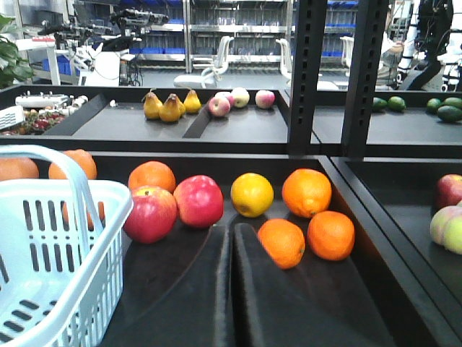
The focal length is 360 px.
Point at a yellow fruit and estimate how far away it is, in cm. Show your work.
Position in the image: (252, 194)
Edges: (236, 210), (266, 179)
Apparent span = sqrt((266 - 236)^2 + (210 - 179)^2) = 43 px
True span ≈ 8.4 cm
Distance from the camera = focal length * true span / apparent span = 360 * 8.4 / 43 = 70.3 cm
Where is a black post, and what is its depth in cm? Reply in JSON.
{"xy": [304, 72], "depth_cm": 78.0}
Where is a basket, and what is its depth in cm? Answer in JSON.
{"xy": [73, 186], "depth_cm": 31.8}
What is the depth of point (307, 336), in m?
0.061
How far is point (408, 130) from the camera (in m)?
1.253
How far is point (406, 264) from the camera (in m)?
0.480
